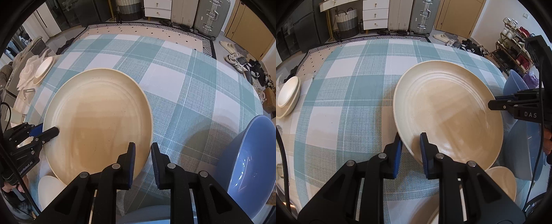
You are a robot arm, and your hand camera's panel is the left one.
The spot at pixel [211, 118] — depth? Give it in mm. 179 mm
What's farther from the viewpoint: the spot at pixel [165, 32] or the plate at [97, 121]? The spot at pixel [165, 32]
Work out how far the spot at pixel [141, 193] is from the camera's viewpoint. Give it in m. 0.151 m
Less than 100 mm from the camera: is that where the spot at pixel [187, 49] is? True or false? False
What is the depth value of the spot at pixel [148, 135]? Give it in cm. 13.8 cm
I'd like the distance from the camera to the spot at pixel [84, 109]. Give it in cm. 18.0 cm
